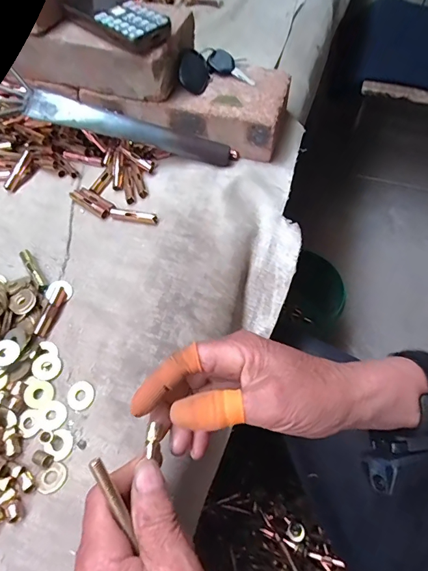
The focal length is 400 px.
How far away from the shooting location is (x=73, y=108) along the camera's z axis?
1.338ft

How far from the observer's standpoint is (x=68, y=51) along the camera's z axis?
41.0cm

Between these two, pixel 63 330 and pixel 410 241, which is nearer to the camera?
pixel 63 330

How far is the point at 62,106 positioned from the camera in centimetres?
40.7

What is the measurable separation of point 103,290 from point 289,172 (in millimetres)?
237

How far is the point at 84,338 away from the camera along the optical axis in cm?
33.1

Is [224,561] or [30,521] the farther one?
[224,561]

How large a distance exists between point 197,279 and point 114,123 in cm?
19.1

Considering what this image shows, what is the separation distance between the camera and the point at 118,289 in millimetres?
357

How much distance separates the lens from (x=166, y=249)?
1.235ft

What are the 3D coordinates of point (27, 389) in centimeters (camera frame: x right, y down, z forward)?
(-14.4, 8.0, 30.7)

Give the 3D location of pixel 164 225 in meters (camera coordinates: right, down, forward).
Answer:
(-0.049, -0.060, 0.392)

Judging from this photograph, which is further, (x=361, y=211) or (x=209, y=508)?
(x=361, y=211)

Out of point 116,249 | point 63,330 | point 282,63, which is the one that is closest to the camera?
point 63,330

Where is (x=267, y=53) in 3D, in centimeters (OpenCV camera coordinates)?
(7.6, -33.3, 56.7)

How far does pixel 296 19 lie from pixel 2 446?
2.165 ft

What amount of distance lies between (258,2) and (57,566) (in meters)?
0.76

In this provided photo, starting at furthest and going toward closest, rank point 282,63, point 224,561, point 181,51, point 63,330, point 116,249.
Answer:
point 282,63
point 224,561
point 181,51
point 116,249
point 63,330

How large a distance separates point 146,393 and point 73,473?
0.299 feet

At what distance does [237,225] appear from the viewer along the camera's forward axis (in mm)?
397

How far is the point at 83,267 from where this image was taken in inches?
14.48

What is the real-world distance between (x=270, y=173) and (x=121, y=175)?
161 millimetres

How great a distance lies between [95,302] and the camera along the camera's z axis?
34.9 cm
